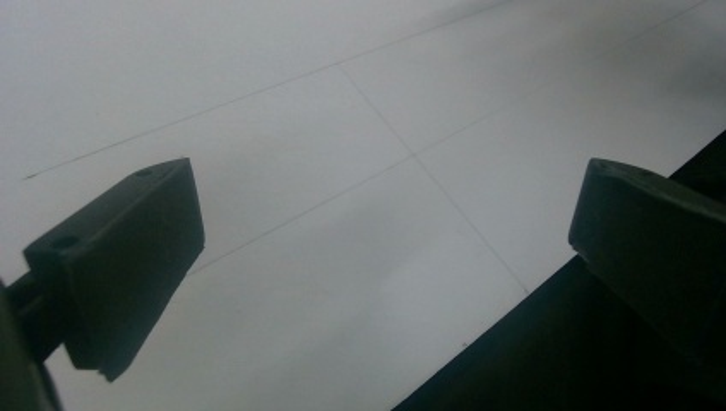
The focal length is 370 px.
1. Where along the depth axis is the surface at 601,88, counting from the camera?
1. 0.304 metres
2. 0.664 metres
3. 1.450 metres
1
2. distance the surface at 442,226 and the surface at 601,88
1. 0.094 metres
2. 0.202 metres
2
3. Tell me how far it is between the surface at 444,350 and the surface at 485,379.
0.025 metres
